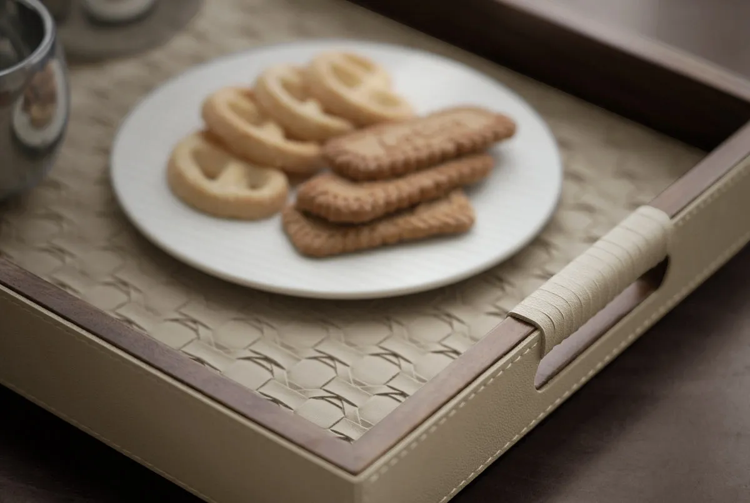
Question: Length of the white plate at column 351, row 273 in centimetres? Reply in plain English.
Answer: Around 16.7 cm, longest side.

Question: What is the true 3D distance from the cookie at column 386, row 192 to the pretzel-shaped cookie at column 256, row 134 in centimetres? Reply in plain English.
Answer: Approximately 5.9 cm.

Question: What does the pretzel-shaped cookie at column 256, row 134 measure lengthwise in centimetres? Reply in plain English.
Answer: It's about 5.0 cm long.

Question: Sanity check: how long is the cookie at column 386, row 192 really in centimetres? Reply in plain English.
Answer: About 7.1 cm, I think.

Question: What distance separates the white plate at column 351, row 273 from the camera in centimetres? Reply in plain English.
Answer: 62.0 cm, roughly.

